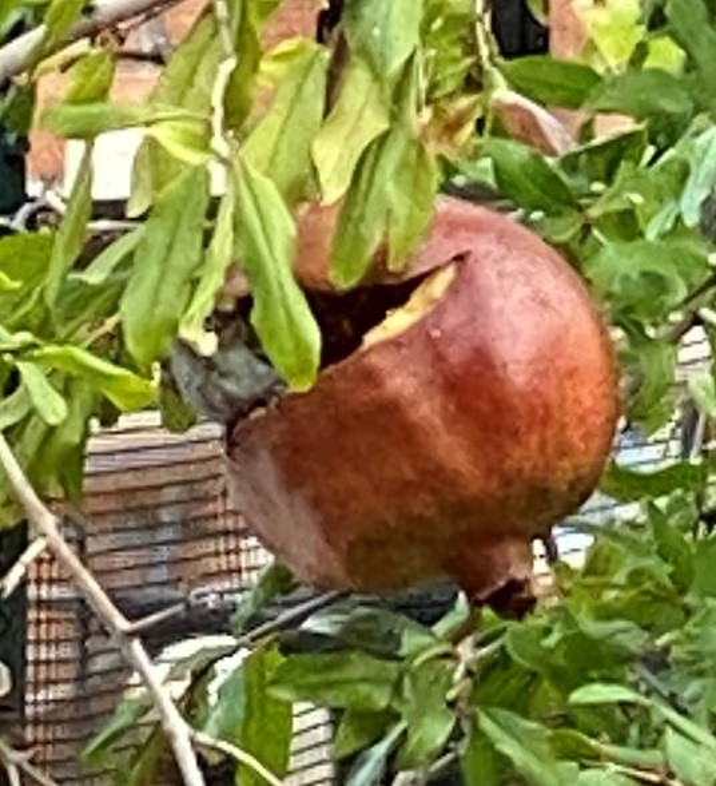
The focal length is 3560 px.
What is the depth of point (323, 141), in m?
0.779
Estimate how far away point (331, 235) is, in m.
0.793
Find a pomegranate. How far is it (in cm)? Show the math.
Pixel: (433, 415)
Edges: (301, 575), (561, 262)
Span in pixels = √((561 − 301)² + (575 − 262)²) = 407 px
Real span ≈ 9.1 cm
Depth = focal length × real span ÷ span in pixels = 3560 × 9.1 ÷ 407 = 79.6 cm
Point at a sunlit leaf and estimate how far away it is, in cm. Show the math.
Pixel: (275, 278)
Edges: (246, 161), (302, 388)
Span in pixels = √((302 − 246)² + (388 − 161)²) = 234 px
Real span ≈ 4.9 cm
Depth = focal length × real span ÷ span in pixels = 3560 × 4.9 ÷ 234 = 74.5 cm
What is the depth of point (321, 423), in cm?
79.1
